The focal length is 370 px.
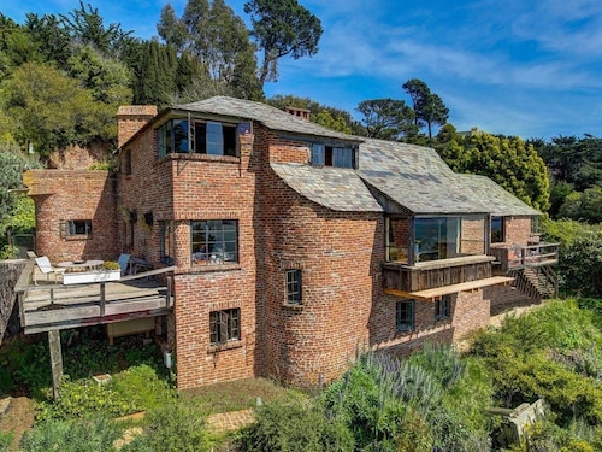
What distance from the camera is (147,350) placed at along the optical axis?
41.6ft

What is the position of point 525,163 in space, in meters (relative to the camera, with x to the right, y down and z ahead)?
(18.01, -5.05, 30.27)

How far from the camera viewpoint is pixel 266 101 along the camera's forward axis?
42.7 metres

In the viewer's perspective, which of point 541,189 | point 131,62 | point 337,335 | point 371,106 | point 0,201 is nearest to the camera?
point 337,335

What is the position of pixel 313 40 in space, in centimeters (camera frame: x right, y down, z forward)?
(170, -2576, 5143)

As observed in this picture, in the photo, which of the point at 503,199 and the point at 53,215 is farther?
the point at 503,199

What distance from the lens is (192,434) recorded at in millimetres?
8025

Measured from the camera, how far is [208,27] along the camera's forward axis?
43.5 metres

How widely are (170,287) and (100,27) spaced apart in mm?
44454

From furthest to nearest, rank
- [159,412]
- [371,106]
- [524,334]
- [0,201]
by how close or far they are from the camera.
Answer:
[371,106]
[0,201]
[524,334]
[159,412]

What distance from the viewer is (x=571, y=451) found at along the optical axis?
9157 millimetres

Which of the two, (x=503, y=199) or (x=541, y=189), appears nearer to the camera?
(x=503, y=199)

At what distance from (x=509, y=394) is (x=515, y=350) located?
3.34m

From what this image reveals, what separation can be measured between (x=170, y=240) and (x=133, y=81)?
31692mm

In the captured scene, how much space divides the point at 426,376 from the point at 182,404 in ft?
23.9

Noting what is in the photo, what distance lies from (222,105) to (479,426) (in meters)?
13.2

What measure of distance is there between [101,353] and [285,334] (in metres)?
6.08

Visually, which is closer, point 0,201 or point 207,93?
point 0,201

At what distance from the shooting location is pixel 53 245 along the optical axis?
16.9m

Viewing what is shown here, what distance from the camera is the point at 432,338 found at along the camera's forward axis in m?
15.1

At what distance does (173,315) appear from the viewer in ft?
37.4

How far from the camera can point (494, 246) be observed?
59.8ft

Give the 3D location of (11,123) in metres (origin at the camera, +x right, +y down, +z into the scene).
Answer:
(-19.96, -7.06, 25.08)
